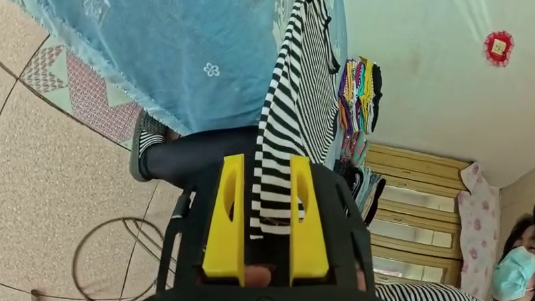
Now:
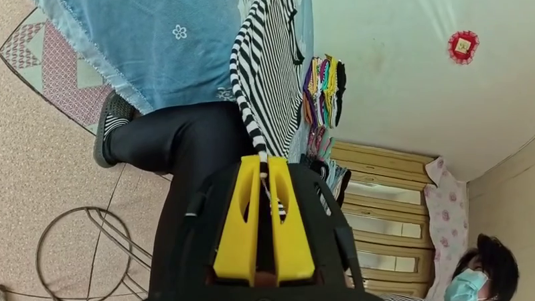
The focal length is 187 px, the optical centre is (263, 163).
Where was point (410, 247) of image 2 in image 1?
[439, 256]
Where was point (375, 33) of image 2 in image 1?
[411, 33]
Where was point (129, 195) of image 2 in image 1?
[165, 204]
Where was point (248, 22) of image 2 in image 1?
[285, 49]
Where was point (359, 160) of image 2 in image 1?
[394, 164]
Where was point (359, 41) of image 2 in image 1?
[395, 42]
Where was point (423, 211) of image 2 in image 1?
[455, 219]
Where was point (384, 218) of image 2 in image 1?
[415, 225]
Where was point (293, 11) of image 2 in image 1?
[327, 19]
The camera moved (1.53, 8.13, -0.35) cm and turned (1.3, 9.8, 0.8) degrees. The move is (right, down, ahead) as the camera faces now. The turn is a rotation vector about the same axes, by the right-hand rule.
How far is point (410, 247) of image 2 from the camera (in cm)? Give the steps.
In image 1: (439, 256)
Lens distortion: too large to triangulate
Depth by eye ≈ 180.2 cm
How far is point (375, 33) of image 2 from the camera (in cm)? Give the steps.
In image 1: (411, 33)
Lens distortion: too large to triangulate
Depth by eye ≈ 106.6 cm
